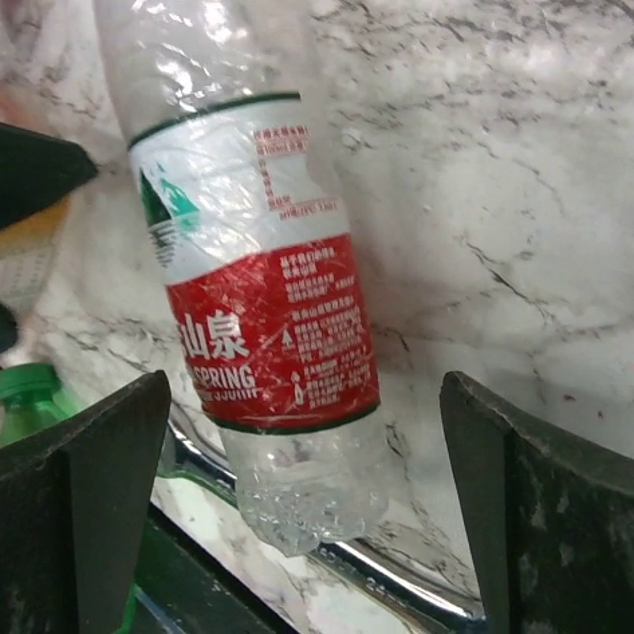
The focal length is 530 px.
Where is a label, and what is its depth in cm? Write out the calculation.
Position in the image: (252, 239)
Edges: (217, 111), (306, 430)
Size in pixels = √((306 − 217)² + (430 − 111)²) = 331 px
Physical size ≈ 8.0 cm
Depth = focal length × physical size ÷ size in pixels = 530 × 8.0 ÷ 331 = 12.8 cm
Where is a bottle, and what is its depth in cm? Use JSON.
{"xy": [213, 71], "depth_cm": 12.4}
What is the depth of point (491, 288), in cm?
15.2
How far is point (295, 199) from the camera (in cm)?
12.6
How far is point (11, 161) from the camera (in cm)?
17.6
